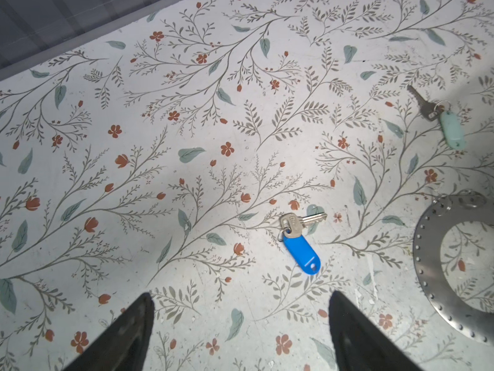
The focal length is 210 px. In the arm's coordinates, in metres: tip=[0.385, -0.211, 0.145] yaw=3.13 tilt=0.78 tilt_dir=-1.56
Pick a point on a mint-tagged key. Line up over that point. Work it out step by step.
Mint-tagged key: pixel (446, 125)
Where the gripper would land: (240, 278)
Offset right in the image: about 0.258 m
Offset up in the image: about 0.163 m
Image right, in the arm's axes = (cos(yaw), sin(yaw)) = (cos(3.13), sin(3.13)) = (-1.000, 0.012)
Image up, in the arm's axes = (-sin(yaw), cos(yaw)) = (-0.012, -1.000)
Move = offset right * image right + offset up * image up = 0.258 * (-1.000, 0.012) + 0.163 * (-0.012, -1.000) = (-0.260, -0.160) m
New position = tip + move = (0.385, -0.211) + (-0.260, -0.160) = (0.125, -0.371) m
Distance to move = sqrt((-0.260)^2 + (-0.160)^2) = 0.305 m
Lined up already (within 0.02 m)? 0.305 >= 0.02, so no
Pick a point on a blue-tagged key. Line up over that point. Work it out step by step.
Blue-tagged key: pixel (300, 246)
Where the gripper would land: (240, 278)
Offset right in the image: about 0.064 m
Offset up in the image: about 0.029 m
Image right, in the arm's axes = (cos(yaw), sin(yaw)) = (cos(3.13), sin(3.13)) = (-1.000, 0.012)
Image up, in the arm's axes = (-sin(yaw), cos(yaw)) = (-0.012, -1.000)
Move = offset right * image right + offset up * image up = 0.064 * (-1.000, 0.012) + 0.029 * (-0.012, -1.000) = (-0.064, -0.028) m
New position = tip + move = (0.385, -0.211) + (-0.064, -0.028) = (0.321, -0.239) m
Distance to move = sqrt((-0.064)^2 + (-0.028)^2) = 0.070 m
Lined up already (within 0.02 m)? 0.070 >= 0.02, so no
